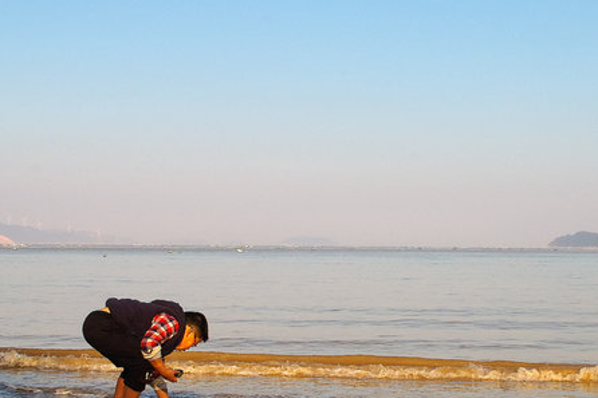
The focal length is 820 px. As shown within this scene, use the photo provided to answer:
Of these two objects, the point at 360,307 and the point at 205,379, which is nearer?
the point at 205,379

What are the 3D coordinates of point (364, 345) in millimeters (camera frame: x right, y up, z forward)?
(1469, -3318, 18235)

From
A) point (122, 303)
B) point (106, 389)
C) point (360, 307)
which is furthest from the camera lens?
point (360, 307)

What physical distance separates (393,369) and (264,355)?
2.90 metres

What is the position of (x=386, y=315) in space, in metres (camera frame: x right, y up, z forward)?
(2.77, -3.69, 25.42)

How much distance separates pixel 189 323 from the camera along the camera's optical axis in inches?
323

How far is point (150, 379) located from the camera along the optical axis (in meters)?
8.82

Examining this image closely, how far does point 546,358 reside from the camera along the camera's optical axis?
15.9m

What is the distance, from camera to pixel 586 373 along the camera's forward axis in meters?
13.1

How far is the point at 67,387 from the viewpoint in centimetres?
1215

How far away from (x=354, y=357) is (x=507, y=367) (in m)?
2.89

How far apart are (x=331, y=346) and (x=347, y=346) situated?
1.18ft

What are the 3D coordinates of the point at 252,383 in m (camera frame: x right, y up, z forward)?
(-0.73, -2.92, 12.73)

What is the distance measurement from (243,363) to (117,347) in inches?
232

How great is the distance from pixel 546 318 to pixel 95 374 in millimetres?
15235

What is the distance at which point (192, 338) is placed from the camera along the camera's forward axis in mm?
8148

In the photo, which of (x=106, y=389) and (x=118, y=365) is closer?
(x=118, y=365)

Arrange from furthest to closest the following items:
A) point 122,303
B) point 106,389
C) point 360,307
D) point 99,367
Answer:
point 360,307, point 99,367, point 106,389, point 122,303

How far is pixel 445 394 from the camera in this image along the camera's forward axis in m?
11.6

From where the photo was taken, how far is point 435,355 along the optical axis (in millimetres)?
16432

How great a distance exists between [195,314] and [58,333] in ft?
42.0

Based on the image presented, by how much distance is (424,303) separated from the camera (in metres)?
30.6
